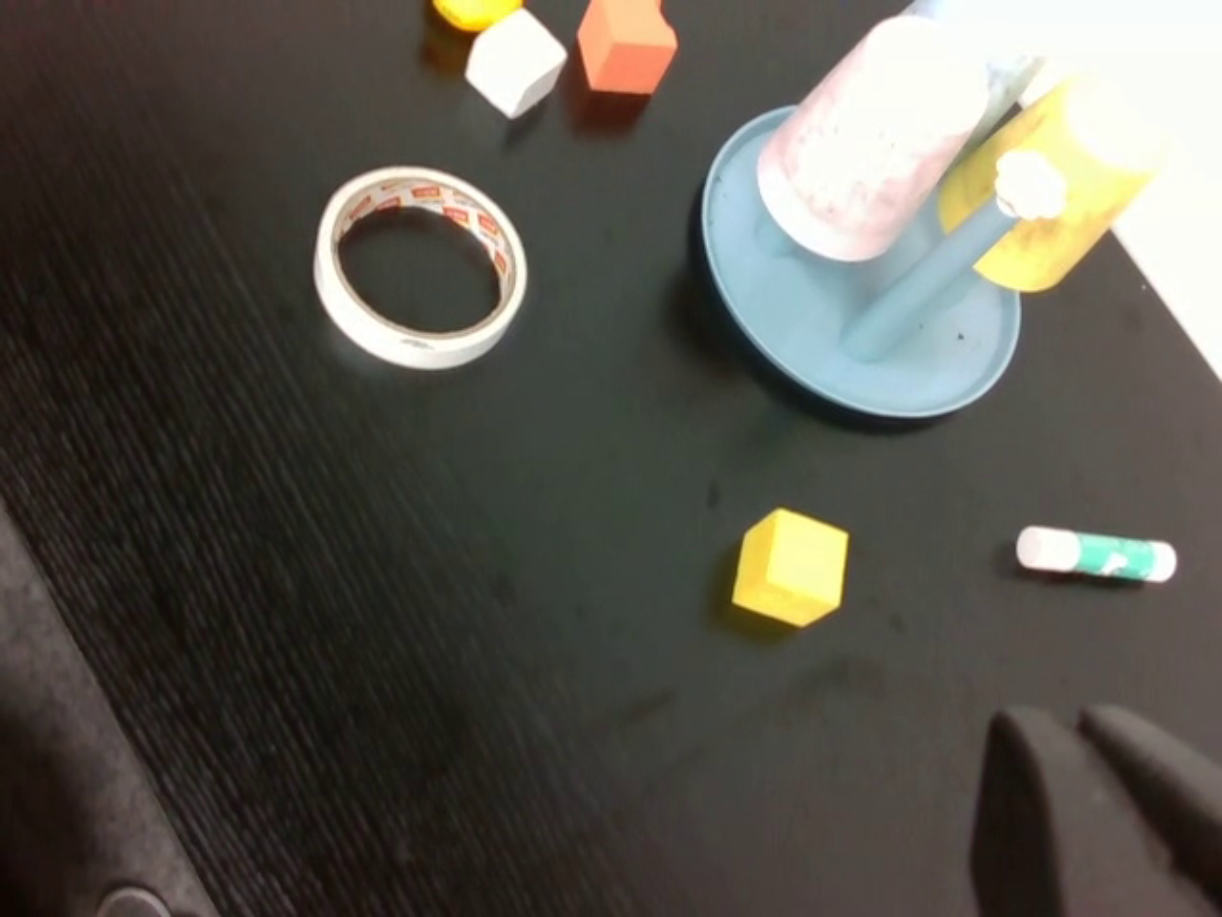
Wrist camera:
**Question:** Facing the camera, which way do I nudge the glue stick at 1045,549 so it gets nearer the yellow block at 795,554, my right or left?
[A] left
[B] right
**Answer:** [B]

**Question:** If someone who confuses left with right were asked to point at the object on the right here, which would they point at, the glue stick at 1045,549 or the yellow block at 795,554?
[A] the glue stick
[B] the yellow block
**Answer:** [B]

